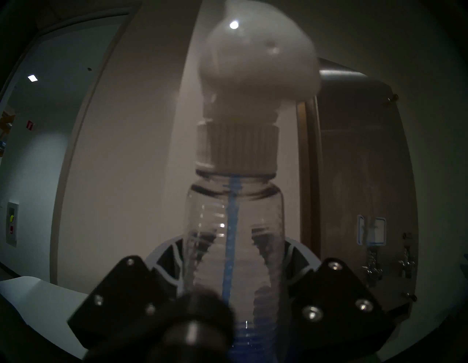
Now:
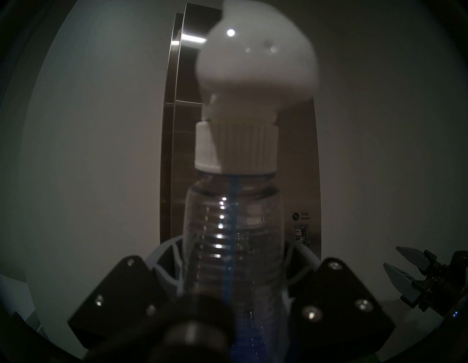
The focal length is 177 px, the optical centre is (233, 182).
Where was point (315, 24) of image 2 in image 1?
[387, 68]
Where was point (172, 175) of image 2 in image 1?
[324, 198]
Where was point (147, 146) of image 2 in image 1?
[289, 173]
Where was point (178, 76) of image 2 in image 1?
[320, 118]
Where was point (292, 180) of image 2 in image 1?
[401, 205]
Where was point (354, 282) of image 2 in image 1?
on the gripper
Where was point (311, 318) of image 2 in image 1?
on the gripper
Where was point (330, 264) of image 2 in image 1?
on the gripper
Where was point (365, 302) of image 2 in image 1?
on the gripper
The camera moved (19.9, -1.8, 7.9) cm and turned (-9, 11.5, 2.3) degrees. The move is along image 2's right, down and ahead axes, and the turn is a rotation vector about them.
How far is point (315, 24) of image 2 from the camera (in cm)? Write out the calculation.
In image 1: (387, 68)
Lens distortion: too large to triangulate
Estimated depth ≈ 51.7 cm
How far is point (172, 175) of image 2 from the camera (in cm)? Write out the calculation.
In image 1: (324, 198)
Lens distortion: small
With the camera's turn undone = (324, 198) rotated by (9, -11.5, -2.3) degrees = (283, 167)
Parallax in x = 283 − 172 = 111 px
Pixels from centre = 283 − 233 = 50 px
Depth = (focal length × move right − pixels from centre × move ahead) / parallax = (177 × 19.9 − 50 × 7.9) / 111 = (3522.3 − 395) / 111 = 3127.3 / 111 = 28.2 cm
